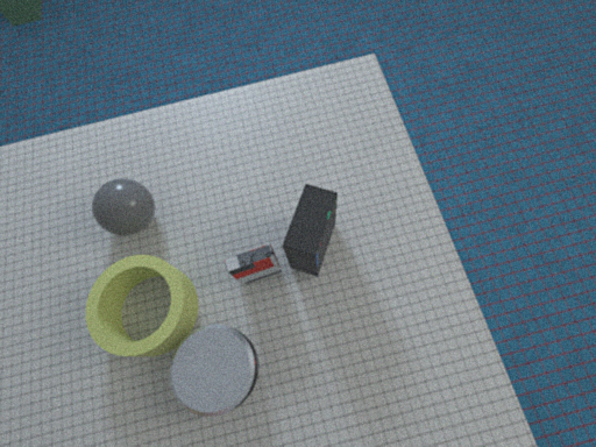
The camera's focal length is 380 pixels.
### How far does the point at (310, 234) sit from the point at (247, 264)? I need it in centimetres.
7 centimeters

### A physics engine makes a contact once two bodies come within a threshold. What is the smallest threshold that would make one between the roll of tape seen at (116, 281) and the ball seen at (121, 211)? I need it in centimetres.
3 centimeters

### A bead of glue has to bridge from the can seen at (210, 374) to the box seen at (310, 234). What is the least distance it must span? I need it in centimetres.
9 centimeters

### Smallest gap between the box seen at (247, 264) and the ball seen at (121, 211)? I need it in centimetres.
12 centimeters

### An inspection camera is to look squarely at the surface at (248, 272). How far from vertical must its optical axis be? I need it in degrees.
90°

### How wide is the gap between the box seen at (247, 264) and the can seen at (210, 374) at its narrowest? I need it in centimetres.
5 centimeters

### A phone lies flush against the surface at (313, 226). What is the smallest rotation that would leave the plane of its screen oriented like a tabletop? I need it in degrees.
0°

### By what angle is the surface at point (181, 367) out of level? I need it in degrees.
0°

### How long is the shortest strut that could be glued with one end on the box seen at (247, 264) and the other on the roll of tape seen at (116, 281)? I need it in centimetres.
5 centimeters

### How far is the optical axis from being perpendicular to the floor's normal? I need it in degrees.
69°

